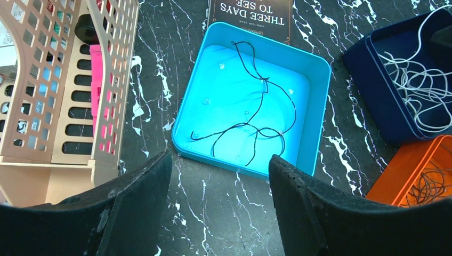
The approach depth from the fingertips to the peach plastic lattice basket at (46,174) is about 5.4 centimeters.
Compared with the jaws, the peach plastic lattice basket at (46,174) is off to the left.
